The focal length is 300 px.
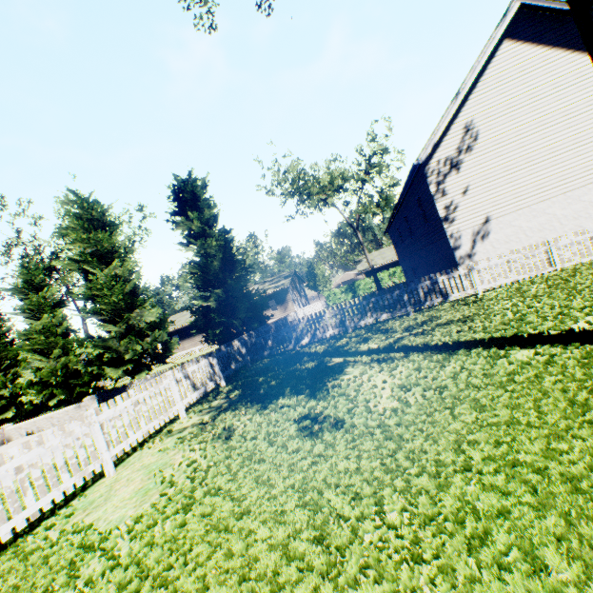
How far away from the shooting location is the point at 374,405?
16.8 ft

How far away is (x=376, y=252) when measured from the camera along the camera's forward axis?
4731 cm

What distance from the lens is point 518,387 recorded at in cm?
401

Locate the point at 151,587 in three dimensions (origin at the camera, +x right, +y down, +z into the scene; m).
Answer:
(-1.34, 2.70, 2.84)

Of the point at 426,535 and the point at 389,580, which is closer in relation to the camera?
the point at 389,580

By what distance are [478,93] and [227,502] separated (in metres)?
16.3

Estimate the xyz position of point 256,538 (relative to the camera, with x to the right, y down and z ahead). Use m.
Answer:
(-0.39, 2.38, 3.01)

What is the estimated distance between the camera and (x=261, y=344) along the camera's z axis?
14801mm

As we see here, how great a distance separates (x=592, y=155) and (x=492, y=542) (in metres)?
15.8

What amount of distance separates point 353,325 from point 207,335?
9786mm

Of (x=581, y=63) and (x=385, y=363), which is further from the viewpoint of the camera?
(x=581, y=63)

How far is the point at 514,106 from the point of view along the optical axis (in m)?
12.3

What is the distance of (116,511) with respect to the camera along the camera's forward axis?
4.76 m

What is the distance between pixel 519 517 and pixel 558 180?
14.7 meters

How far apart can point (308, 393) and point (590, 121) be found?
15134mm

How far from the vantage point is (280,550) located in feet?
9.15

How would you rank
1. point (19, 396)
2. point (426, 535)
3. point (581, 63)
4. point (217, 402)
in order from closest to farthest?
1. point (426, 535)
2. point (217, 402)
3. point (581, 63)
4. point (19, 396)

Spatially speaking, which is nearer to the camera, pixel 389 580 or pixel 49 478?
pixel 389 580

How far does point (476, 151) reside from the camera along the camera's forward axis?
12.7m

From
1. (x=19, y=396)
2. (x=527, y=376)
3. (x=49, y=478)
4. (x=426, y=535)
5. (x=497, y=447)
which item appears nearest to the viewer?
(x=426, y=535)

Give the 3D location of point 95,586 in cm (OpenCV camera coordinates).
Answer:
(-209, 303, 319)

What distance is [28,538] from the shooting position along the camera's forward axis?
16.2ft

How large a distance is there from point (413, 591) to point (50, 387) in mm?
23976
